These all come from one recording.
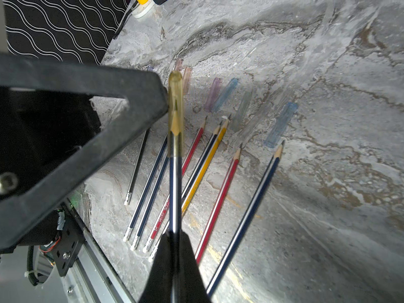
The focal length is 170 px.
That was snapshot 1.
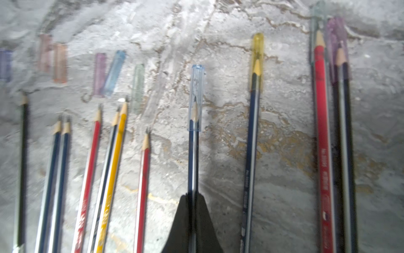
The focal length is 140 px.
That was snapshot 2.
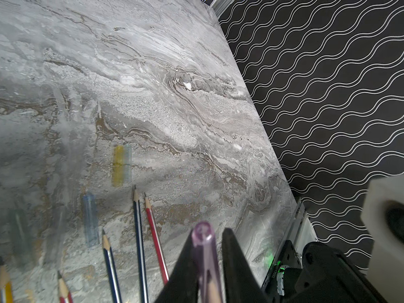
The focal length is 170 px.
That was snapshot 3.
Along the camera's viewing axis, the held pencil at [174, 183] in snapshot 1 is 9 cm out.
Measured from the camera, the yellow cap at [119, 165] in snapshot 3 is 21 cm away.
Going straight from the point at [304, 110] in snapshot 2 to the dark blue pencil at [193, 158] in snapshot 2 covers 9 cm.
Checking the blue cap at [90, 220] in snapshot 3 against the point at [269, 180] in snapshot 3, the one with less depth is the blue cap at [90, 220] in snapshot 3.
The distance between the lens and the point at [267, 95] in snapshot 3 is 56 cm.
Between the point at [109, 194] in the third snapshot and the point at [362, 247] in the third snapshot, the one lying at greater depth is the point at [362, 247] in the third snapshot.
